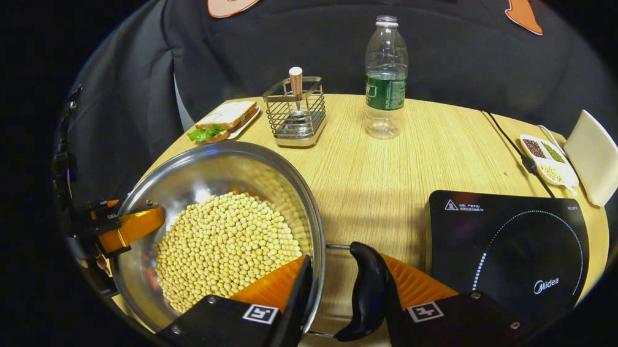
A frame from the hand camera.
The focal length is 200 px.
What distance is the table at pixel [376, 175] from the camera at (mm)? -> 280 mm
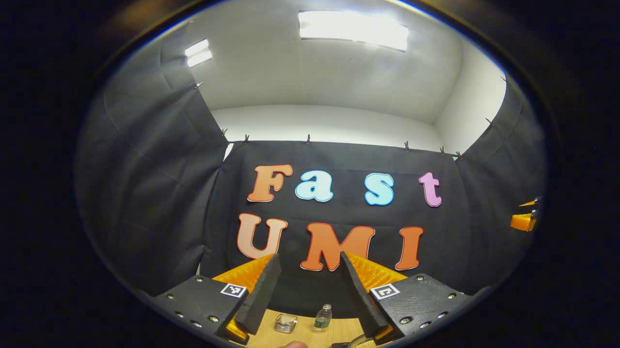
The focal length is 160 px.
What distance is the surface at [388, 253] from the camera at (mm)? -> 614 mm
